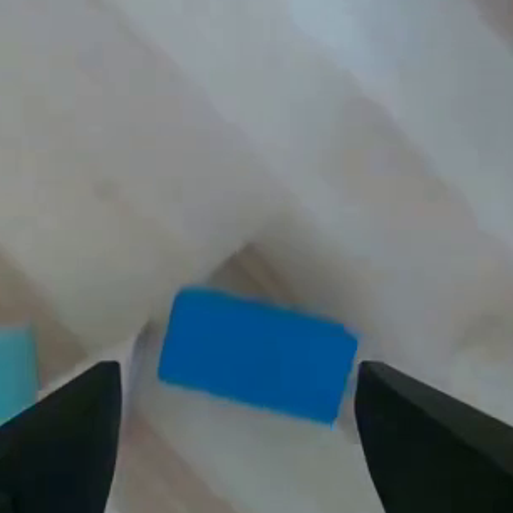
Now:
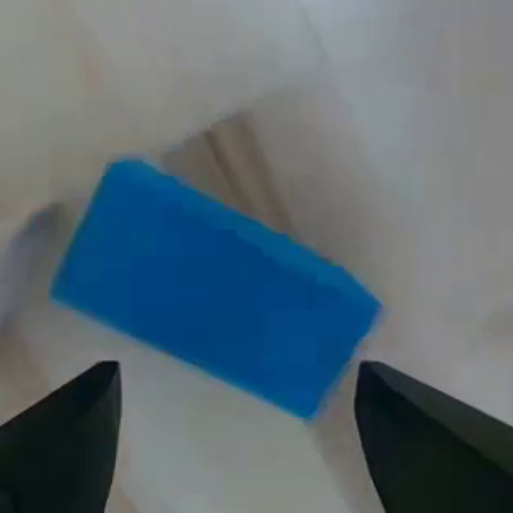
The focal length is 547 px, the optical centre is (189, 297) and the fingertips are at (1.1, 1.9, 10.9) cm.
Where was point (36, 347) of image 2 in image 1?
[155, 423]
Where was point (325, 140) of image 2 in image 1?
[307, 246]
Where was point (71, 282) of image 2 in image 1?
[167, 366]
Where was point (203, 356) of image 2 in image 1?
[255, 393]
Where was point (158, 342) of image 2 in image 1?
[227, 394]
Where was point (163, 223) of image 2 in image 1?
[214, 321]
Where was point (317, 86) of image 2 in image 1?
[292, 216]
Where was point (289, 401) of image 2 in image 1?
[314, 412]
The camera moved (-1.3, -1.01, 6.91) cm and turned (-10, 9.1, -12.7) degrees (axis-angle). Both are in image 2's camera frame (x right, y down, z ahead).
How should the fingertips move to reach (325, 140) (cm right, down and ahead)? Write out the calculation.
Match in image 1: (307, 246)
Lens distortion: small
With the camera's turn undone = (307, 246) rotated by (10, -9.1, 12.7) degrees = (240, 168)
Parallax in x = 240 - 325 = -85 px
Pixels from centre = 240 - 189 = 51 px
Depth = (focal length * move right - pixels from centre * move ahead) / parallax = (547 * (-1.3) - 51 * 6.91) / (-85) = (-711.1 - 352.41) / (-85) = -1063.51 / (-85) = 12.5 cm
Right of the camera = (x - centre x) * depth / focal length = (325 - 189) * 12.5 / 547 = 3.1 cm
Down from the camera = (y - centre y) * depth / focal length = (140 - 297) * 12.5 / 547 = -3.6 cm
Offset = (right, down, depth) - fingertips = (3.1, -3.6, 12.5) - (1.1, 1.9, 10.9) = (2.0, -5.5, 1.6) cm
Would the fingertips close on that exact spot? no
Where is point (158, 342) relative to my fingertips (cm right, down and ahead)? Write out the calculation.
Match in image 1: (227, 394)
Lens distortion: small
With the camera's turn undone = (227, 394) rotated by (10, -9.1, 12.7) degrees = (129, 295)
Parallax in y = 295 - 342 = -47 px
Pixels from centre = 295 - 297 = -2 px
Depth = (focal length * move down - pixels from centre * move ahead) / parallax = (547 * (-1.01) - (-2) * 6.91) / (-47) = (-552.47 - (-13.82)) / (-47) = -538.65 / (-47) = 11.5 cm
Right of the camera = (x - centre x) * depth / focal length = (158 - 189) * 11.5 / 547 = -0.7 cm
Down from the camera = (y - centre y) * depth / focal length = (342 - 297) * 11.5 / 547 = 0.9 cm
Offset = (right, down, depth) - fingertips = (-0.7, 0.9, 11.5) - (1.1, 1.9, 10.9) = (-1.8, -1.0, 0.6) cm
Would the fingertips close on that exact spot? maybe
